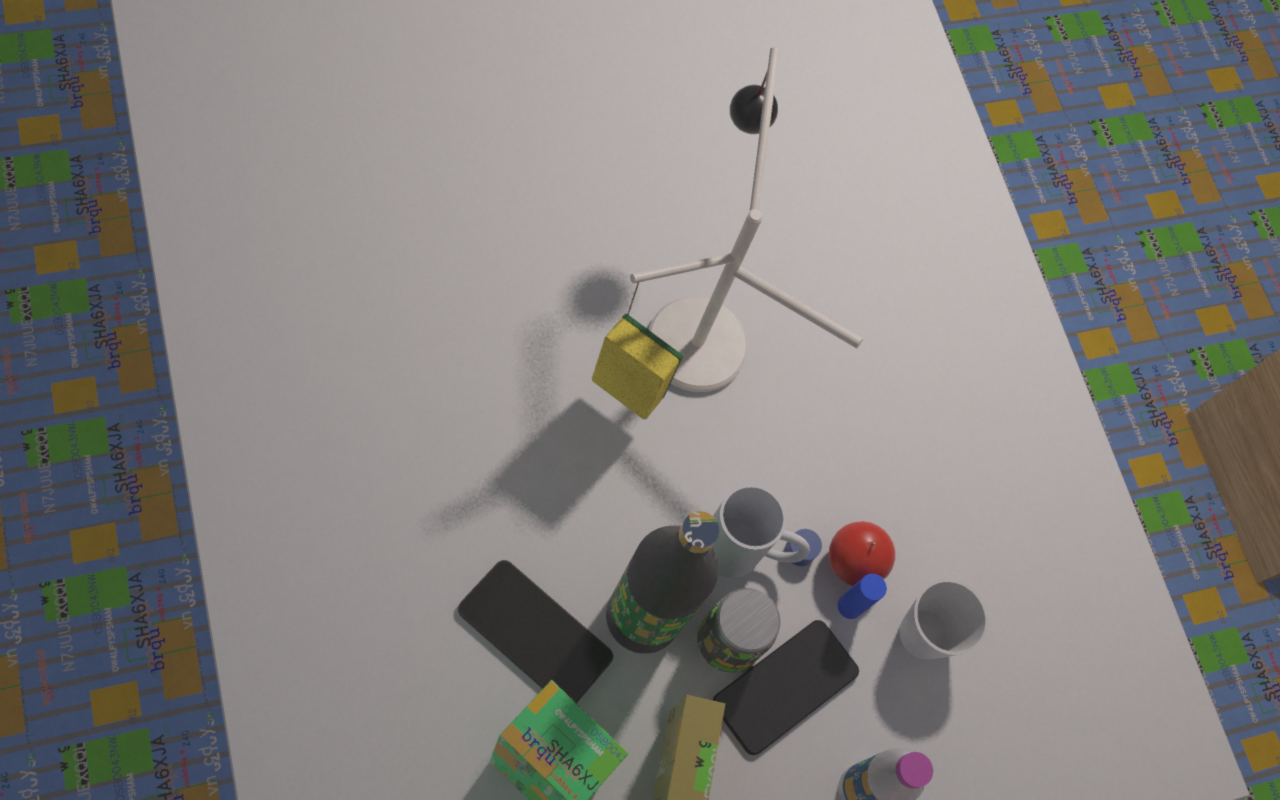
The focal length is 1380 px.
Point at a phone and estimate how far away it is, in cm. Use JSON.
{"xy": [535, 631], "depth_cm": 134.3}
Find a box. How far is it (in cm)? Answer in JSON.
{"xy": [556, 749], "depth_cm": 114.7}
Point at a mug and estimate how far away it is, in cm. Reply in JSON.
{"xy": [752, 527], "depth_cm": 141.7}
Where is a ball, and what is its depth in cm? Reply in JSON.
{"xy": [750, 109], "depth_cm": 132.3}
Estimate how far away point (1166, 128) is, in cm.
279.1
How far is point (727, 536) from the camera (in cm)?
130.8
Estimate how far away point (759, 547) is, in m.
1.31
